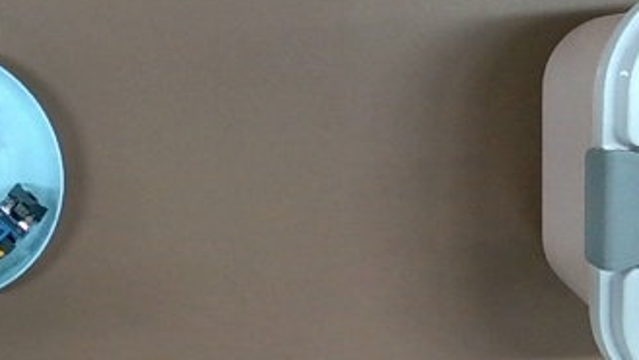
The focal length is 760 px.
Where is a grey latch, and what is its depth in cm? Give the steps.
Location: (620, 178)
Edge pixels: (624, 150), (624, 269)
Apparent size = 269 - 150 = 119 px
True size ≈ 6.3 cm
Depth = focal length × true size / apparent size = 760 × 6.3 / 119 = 40.2 cm
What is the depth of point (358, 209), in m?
0.545
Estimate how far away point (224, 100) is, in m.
0.530
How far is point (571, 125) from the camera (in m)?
0.439
